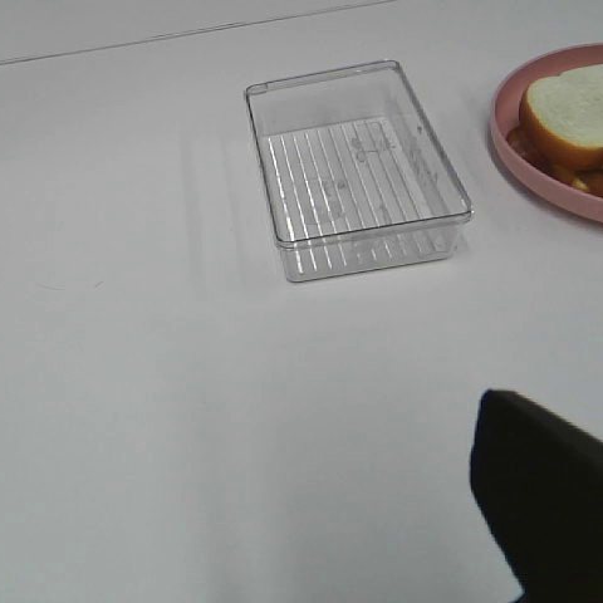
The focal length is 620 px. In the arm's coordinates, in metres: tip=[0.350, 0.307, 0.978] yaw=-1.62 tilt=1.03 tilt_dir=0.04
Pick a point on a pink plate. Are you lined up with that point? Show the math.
Pink plate: pixel (601, 210)
Where the gripper would land if lowered straight down: below the picture
Gap right in the picture ≈ 0.237 m
Gap up in the picture ≈ 0.252 m
Picture right, in the arm's axes = (cos(yaw), sin(yaw)) = (cos(-1.62), sin(-1.62)) = (-0.049, -0.999)
Picture up, in the arm's axes = (-sin(yaw), cos(yaw)) = (0.999, -0.049)
Move = gap right × picture right + gap up × picture up = 0.237 × (-0.049, -0.999) + 0.252 × (0.999, -0.049) = (0.240, -0.249) m
Target = tip + move = (0.350, 0.307) + (0.240, -0.249) = (0.590, 0.058) m
Distance to move = √(0.240² + (-0.249)²) = 0.346 m
Lined up (within 0.02 m)? 0.346 ≥ 0.02, so no
